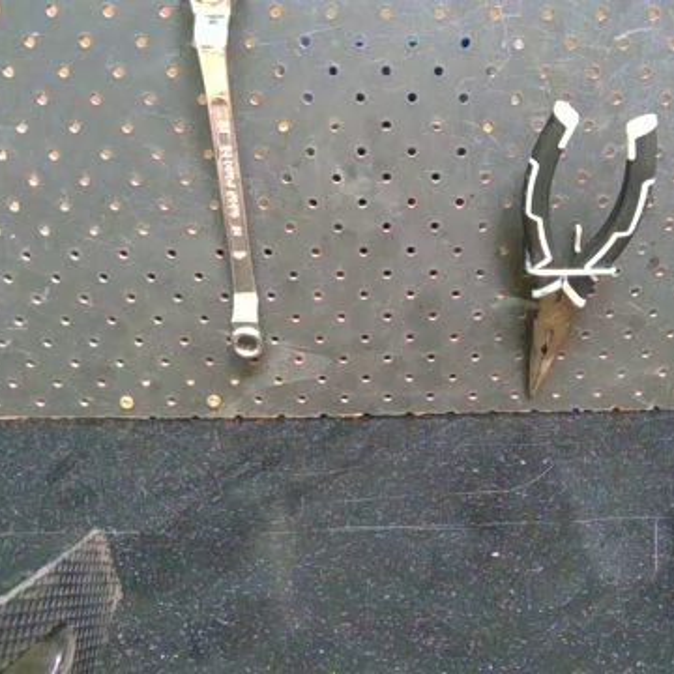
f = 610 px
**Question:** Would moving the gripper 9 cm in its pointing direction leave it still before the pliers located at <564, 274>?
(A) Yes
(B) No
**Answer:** (A) Yes

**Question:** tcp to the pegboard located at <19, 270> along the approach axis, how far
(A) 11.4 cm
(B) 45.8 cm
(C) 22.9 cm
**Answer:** (C) 22.9 cm

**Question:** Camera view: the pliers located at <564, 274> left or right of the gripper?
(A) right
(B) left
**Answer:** (A) right

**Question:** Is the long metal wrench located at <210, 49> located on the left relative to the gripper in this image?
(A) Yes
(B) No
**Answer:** (A) Yes

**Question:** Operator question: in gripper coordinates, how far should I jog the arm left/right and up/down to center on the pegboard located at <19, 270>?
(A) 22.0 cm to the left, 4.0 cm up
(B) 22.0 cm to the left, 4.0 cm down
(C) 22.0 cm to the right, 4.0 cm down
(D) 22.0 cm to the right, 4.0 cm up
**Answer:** (B) 22.0 cm to the left, 4.0 cm down

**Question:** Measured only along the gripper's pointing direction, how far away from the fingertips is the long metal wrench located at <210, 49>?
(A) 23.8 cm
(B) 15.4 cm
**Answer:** (A) 23.8 cm

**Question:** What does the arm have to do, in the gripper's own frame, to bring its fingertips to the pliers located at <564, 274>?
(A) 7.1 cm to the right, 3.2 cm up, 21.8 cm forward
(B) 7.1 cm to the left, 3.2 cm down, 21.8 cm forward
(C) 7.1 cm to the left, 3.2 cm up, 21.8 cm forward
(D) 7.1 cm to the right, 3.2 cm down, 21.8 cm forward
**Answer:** (D) 7.1 cm to the right, 3.2 cm down, 21.8 cm forward

